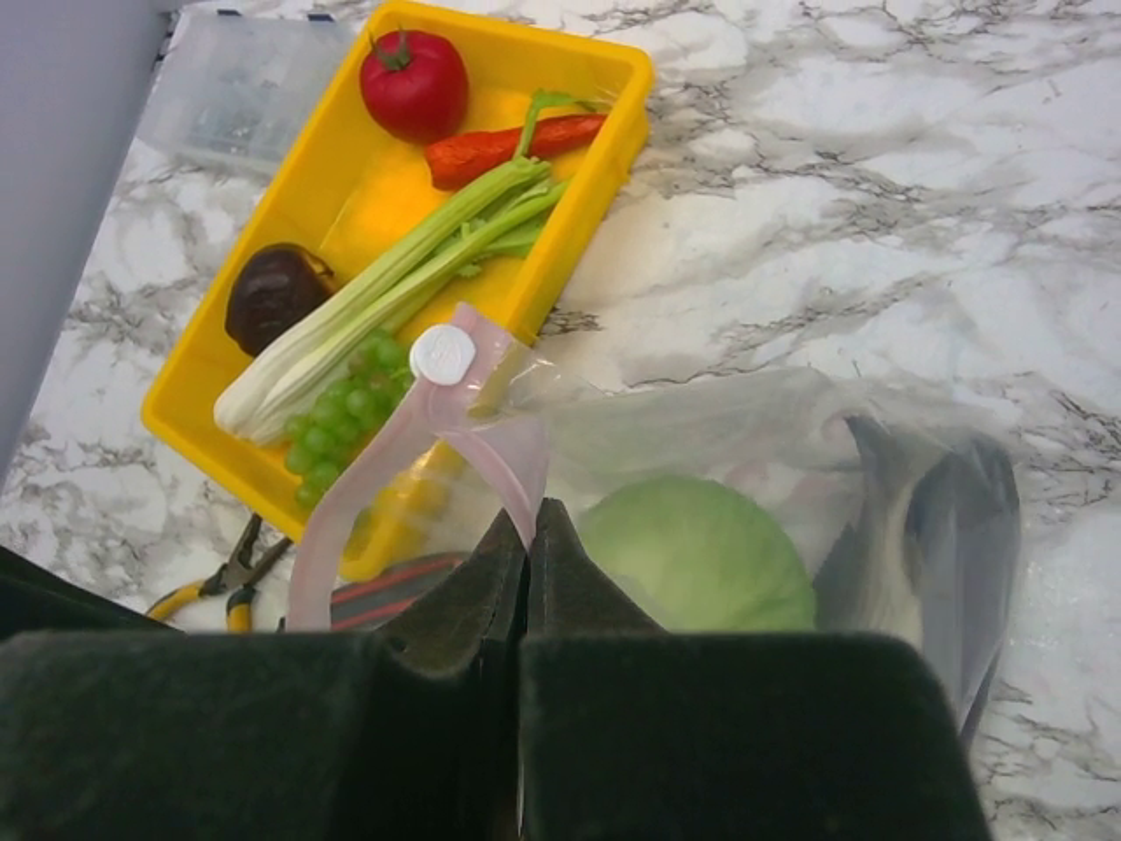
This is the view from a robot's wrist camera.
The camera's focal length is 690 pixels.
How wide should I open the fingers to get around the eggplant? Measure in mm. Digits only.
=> 55
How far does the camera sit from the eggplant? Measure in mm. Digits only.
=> 478
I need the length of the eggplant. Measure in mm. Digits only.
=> 83
